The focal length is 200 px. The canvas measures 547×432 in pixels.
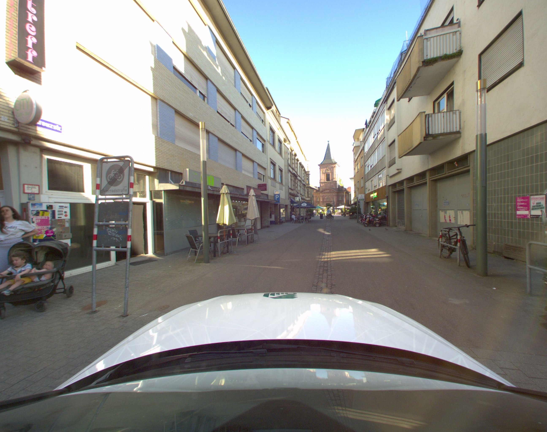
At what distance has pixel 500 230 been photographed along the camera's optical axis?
21.5 ft

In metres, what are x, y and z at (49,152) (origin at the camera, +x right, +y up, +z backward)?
(-5.47, 1.47, -4.92)

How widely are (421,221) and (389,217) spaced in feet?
17.8

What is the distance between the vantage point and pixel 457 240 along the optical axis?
5.54 m

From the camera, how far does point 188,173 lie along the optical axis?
8.02 meters

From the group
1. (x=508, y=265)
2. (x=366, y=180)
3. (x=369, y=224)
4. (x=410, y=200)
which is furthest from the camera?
(x=366, y=180)

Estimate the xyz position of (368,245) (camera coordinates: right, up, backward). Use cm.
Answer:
(414, -136, -932)

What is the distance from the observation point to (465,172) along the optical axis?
8.77m

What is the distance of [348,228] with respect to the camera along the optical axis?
18507 mm

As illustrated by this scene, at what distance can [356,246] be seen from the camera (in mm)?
9005

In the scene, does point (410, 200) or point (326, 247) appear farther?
point (410, 200)

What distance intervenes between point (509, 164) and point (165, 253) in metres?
11.6

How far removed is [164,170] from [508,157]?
11.4 metres

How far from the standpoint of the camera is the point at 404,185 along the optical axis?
48.8ft

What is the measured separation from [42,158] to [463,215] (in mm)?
14210

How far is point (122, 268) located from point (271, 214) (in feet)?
66.4

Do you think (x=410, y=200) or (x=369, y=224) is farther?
(x=369, y=224)

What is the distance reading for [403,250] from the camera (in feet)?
25.5

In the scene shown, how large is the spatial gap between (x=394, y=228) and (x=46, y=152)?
19.2 meters

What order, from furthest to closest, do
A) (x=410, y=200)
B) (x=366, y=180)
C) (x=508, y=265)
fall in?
(x=366, y=180), (x=410, y=200), (x=508, y=265)

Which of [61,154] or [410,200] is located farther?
[410,200]

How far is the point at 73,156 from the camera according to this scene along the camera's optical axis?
17.4ft

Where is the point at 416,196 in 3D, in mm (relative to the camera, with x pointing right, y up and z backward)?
(9455, 1216, -13905)
